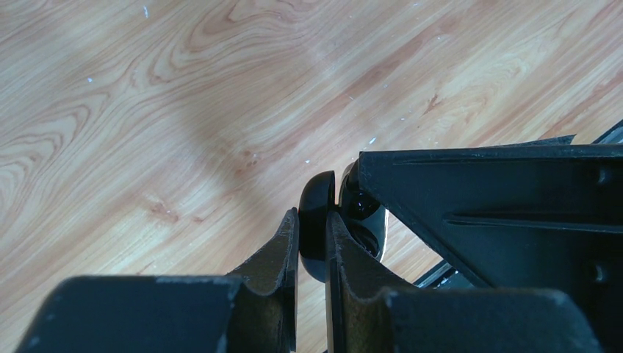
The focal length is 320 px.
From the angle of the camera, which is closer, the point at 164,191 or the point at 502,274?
the point at 502,274

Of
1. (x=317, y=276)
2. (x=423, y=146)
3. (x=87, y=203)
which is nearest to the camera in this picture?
(x=317, y=276)

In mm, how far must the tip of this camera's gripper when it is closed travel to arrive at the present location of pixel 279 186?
165

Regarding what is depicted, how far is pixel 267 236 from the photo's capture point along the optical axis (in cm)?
32.7

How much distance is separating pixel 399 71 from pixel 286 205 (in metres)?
0.17

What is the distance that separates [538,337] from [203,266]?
0.32 m

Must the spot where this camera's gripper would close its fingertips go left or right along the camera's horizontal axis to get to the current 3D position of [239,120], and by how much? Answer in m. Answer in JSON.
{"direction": "left", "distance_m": 0.065}

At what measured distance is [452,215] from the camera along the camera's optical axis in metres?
0.11

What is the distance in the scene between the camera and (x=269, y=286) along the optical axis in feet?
0.23

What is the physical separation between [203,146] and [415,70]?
0.21 metres

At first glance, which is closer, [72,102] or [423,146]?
[72,102]

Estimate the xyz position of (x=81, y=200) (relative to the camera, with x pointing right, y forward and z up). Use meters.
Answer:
(-0.194, 0.258, -0.017)

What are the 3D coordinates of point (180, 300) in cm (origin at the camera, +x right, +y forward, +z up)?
(-1.4, 3.2, -1.2)

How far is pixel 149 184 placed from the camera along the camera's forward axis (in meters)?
0.27

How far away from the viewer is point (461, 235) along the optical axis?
0.360 ft

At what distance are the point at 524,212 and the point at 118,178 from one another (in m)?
0.28

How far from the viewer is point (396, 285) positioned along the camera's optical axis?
0.07 m

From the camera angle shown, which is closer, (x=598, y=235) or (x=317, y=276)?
(x=598, y=235)

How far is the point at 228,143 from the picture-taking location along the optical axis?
0.915 feet

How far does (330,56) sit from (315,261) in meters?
0.20

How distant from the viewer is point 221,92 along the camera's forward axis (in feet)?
0.86

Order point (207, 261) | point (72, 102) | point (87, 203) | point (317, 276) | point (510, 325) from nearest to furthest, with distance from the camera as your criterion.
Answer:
point (510, 325) → point (317, 276) → point (72, 102) → point (87, 203) → point (207, 261)

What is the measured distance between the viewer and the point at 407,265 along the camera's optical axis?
40.8cm

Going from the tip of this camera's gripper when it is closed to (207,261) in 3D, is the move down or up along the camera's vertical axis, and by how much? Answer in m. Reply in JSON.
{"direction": "down", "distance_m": 0.064}

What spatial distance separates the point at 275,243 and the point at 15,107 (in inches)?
9.60

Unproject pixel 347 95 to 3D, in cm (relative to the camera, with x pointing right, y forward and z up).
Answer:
(2.8, 29.7, 7.8)

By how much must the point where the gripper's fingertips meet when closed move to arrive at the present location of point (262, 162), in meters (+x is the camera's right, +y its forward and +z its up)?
(-0.049, 0.146, 0.034)
